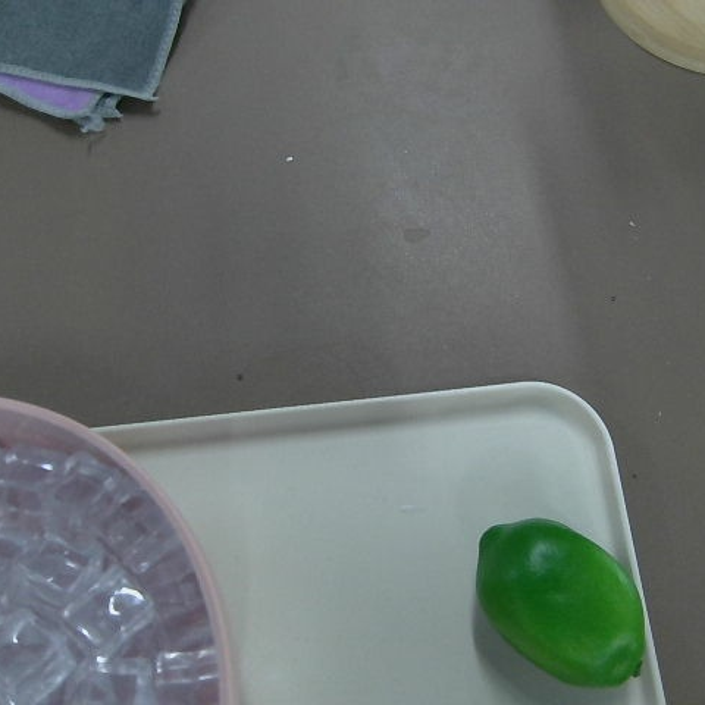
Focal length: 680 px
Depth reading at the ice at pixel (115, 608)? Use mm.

229

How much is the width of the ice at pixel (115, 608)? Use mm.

27

